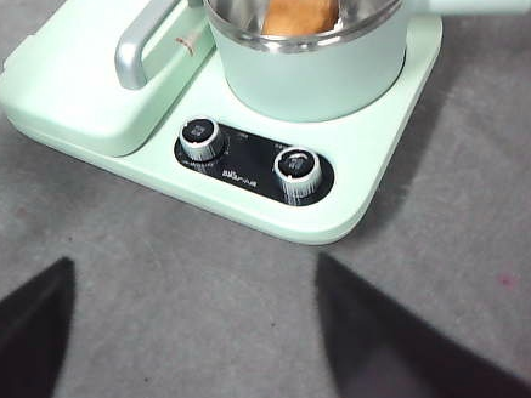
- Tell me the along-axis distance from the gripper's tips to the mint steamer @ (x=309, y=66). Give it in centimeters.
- 27.6 cm.
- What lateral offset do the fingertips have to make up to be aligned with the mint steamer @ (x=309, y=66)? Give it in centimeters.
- Right by 8.2 cm.
